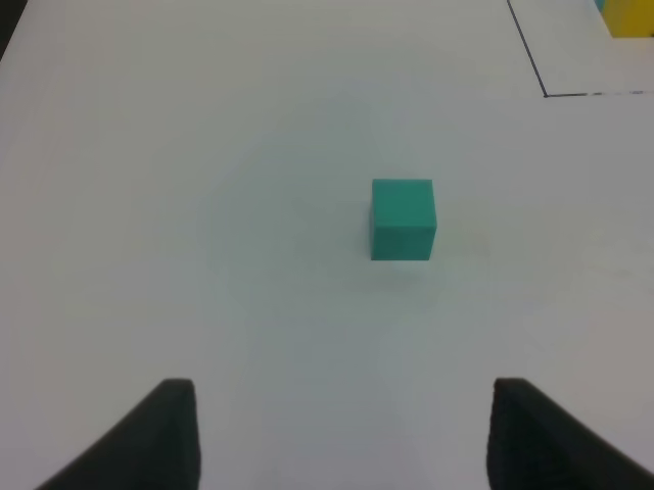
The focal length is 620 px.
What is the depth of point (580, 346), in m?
0.379
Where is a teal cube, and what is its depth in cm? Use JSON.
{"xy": [403, 214], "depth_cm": 39.8}
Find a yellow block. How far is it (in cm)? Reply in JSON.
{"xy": [627, 17], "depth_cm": 55.6}
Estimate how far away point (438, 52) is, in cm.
55.5
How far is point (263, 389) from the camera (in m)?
0.358
